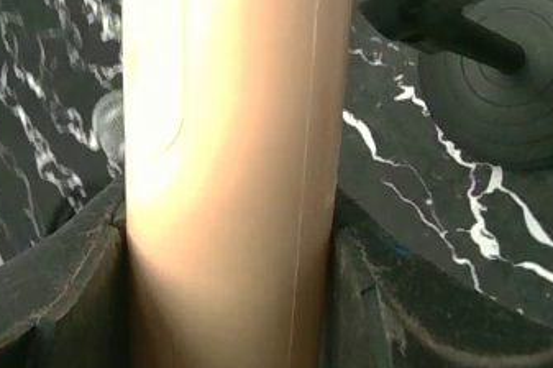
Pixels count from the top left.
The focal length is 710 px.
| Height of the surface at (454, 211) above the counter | 0.0 centimeters |
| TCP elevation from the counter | 27.4 centimeters |
